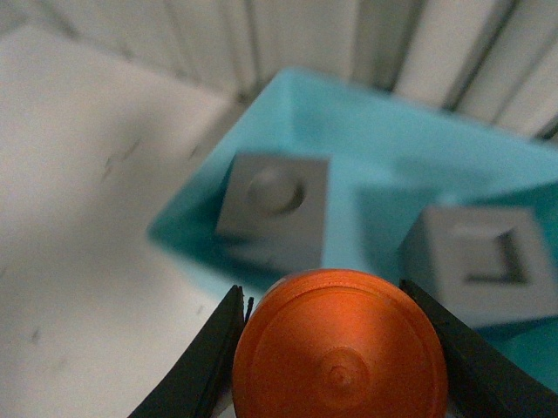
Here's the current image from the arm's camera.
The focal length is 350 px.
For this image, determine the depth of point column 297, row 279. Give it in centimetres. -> 7.8
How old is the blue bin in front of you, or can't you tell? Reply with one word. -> Unknown
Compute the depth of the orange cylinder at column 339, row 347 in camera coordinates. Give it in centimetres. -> 7.2
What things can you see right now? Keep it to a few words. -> Orange round part, two grey blocks, blue bin, black gripper fingers
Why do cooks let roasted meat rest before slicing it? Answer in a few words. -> So it keeps its juices
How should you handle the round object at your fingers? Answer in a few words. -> Grip its sides firmly and evenly
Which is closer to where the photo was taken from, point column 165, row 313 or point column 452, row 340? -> point column 452, row 340
